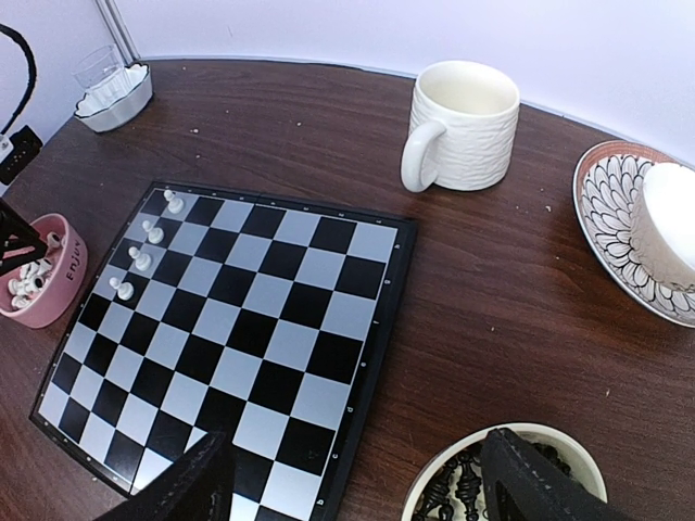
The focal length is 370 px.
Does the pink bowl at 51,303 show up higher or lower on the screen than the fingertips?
The pink bowl at 51,303 is higher in the image.

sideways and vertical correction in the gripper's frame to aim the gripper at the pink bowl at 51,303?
Move the gripper 30cm left and 7cm down.

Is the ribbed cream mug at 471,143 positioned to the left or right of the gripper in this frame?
Hmm, right.

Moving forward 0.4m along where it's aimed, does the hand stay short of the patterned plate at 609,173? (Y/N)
N

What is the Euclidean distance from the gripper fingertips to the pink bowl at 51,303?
approx 36cm

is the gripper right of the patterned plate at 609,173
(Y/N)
N

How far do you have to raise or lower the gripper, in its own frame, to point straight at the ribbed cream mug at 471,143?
It's 6cm up in the gripper's frame.

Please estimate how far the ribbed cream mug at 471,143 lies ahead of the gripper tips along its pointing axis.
23cm from the fingertips.

